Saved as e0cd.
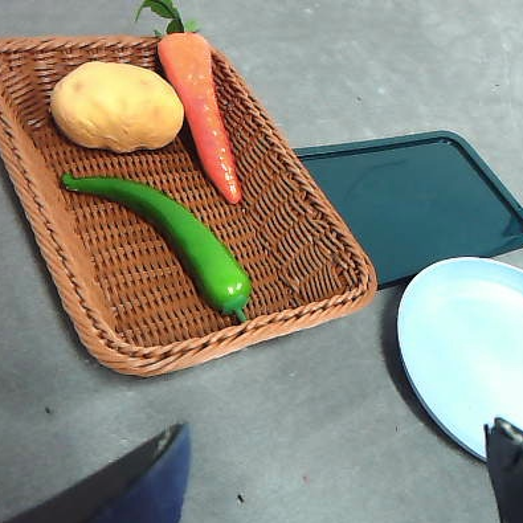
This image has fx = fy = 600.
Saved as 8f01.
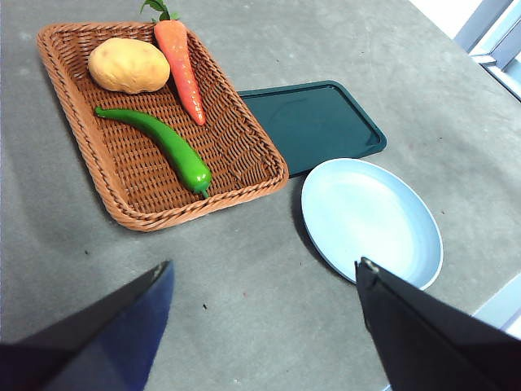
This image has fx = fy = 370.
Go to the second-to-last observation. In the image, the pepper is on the left.
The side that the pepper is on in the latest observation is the left.
